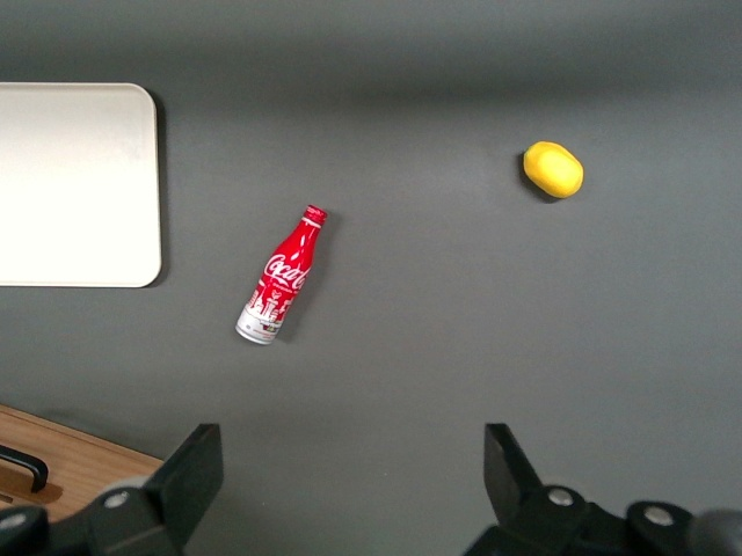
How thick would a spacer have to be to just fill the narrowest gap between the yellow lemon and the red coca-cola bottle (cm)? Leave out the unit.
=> 25.7
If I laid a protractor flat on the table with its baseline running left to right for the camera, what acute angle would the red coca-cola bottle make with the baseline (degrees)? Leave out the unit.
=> 62
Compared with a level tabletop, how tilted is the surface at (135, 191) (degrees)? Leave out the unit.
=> 0
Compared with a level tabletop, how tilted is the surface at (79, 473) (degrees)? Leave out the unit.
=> 84
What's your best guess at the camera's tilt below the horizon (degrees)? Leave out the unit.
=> 84
